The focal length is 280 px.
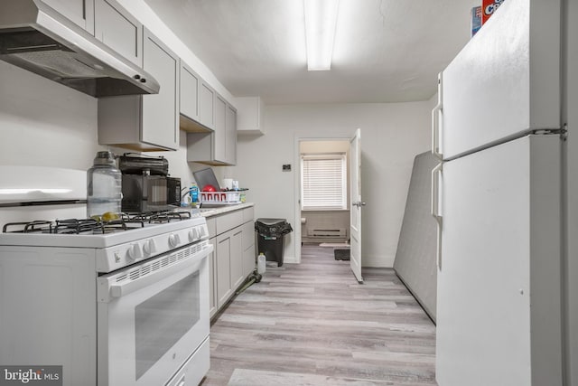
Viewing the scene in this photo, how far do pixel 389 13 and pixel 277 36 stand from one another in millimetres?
885

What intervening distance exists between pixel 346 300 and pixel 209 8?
110 inches

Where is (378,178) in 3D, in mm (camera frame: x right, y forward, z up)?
(1324, 4156, 213)

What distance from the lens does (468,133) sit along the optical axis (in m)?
1.14

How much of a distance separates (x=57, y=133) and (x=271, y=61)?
6.48 feet

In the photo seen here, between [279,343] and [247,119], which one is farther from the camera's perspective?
[247,119]

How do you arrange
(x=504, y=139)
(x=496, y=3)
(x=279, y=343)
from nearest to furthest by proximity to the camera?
(x=504, y=139)
(x=496, y=3)
(x=279, y=343)

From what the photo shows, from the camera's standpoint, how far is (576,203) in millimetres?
750

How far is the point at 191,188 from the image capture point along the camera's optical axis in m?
2.79

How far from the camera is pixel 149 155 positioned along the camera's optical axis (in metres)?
2.39

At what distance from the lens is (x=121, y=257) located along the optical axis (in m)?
1.01

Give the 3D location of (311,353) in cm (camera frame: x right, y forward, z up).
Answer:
(15, 195, -111)

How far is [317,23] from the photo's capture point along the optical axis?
6.89 ft

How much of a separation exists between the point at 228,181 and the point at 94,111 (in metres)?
1.70

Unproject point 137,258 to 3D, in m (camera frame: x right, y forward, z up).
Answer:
(-0.58, 1.08, -0.25)

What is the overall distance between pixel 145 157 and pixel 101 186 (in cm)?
45

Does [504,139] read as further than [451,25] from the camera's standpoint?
No

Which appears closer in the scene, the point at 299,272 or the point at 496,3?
the point at 496,3

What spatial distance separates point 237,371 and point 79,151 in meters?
1.62

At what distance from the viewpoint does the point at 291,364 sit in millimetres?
1816

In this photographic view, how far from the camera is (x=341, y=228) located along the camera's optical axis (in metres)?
5.81

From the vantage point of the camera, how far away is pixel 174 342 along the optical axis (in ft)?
4.34

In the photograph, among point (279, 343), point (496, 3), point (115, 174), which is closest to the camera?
point (496, 3)
